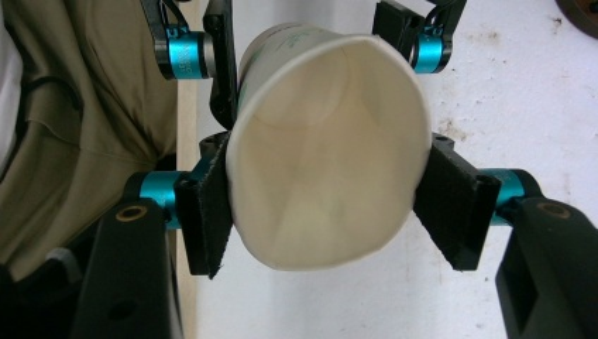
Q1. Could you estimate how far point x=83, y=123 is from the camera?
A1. approx. 0.273m

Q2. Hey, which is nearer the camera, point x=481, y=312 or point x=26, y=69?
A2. point x=481, y=312

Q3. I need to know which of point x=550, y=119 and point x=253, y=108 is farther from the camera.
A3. point x=550, y=119

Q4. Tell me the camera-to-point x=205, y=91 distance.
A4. approx. 0.207m

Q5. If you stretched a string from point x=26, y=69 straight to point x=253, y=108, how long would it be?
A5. approx. 0.279m

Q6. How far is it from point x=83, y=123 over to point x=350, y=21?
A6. approx. 0.244m

